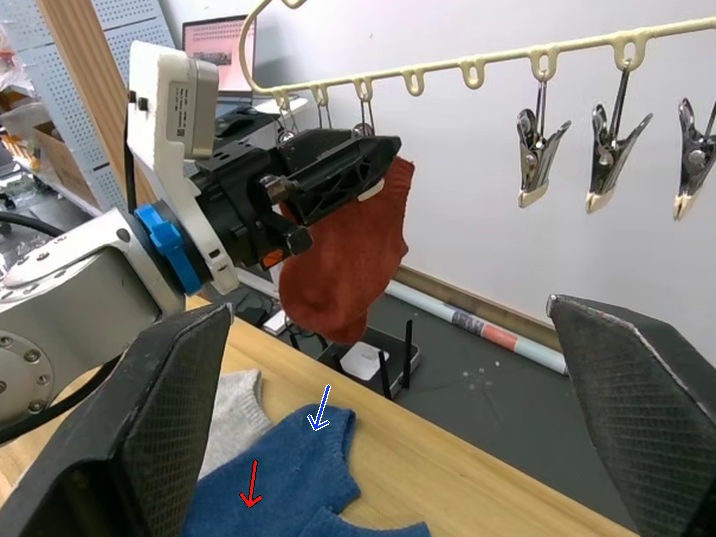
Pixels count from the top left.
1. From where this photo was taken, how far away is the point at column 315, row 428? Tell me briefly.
366 mm or so.
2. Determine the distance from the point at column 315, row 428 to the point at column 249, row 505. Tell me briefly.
About 73 mm apart.
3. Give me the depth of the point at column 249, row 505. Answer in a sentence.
It's roughly 321 mm from the lens.
